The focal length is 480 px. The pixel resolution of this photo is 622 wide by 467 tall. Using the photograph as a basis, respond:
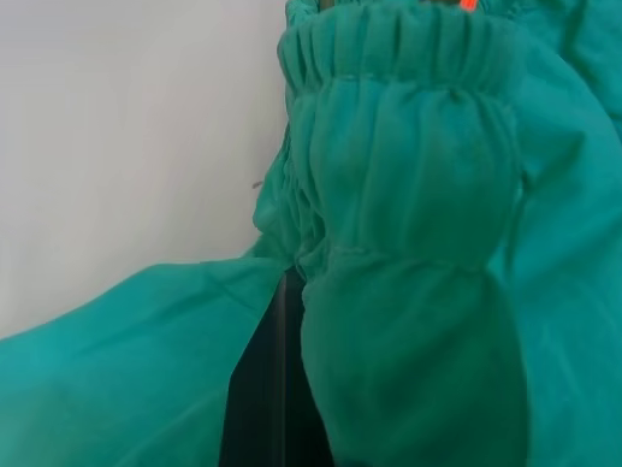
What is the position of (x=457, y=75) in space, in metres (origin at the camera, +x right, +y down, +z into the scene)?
(0.020, -0.021, 0.064)

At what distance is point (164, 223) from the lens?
211 millimetres

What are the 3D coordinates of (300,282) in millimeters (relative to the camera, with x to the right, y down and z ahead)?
(-2, 7, 70)

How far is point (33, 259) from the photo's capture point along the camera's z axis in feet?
0.684

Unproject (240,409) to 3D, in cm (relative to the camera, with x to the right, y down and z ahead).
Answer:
(-1.0, 2.4, 6.4)

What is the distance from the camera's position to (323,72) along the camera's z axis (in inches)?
2.69

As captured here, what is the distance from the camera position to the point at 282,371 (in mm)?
64

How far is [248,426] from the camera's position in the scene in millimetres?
61

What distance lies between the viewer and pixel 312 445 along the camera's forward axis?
0.060 m

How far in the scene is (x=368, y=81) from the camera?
0.064 m

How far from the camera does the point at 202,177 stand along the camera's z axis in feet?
0.721

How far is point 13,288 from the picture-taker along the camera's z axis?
20.3 cm
